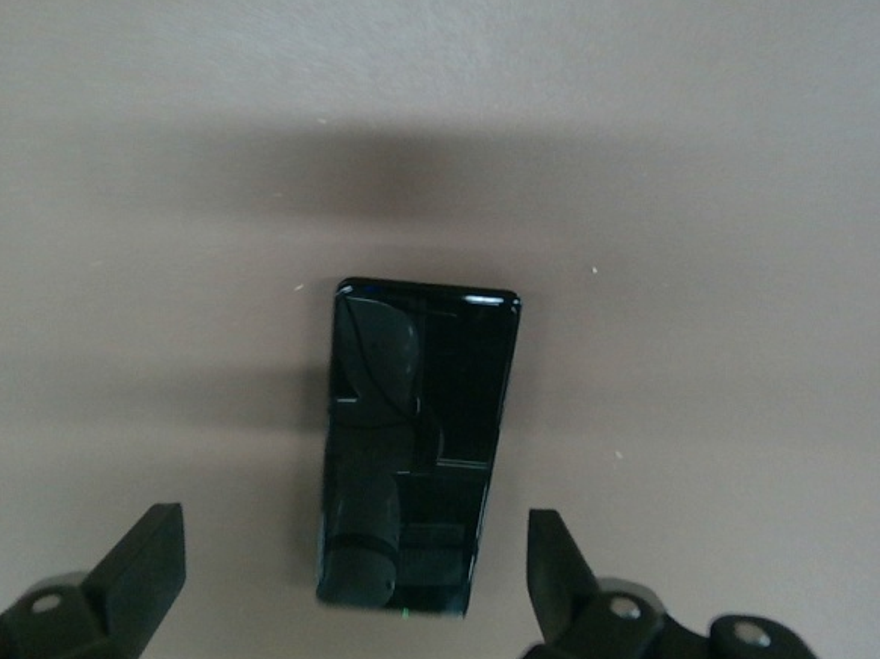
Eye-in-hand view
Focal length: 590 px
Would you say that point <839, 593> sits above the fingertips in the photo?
No

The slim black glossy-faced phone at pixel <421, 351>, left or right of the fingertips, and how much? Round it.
Right by 2 cm

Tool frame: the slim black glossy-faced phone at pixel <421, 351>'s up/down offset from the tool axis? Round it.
Up by 4 cm

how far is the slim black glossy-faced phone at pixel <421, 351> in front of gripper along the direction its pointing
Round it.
Approximately 7 cm

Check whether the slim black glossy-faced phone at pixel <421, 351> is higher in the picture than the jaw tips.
Yes

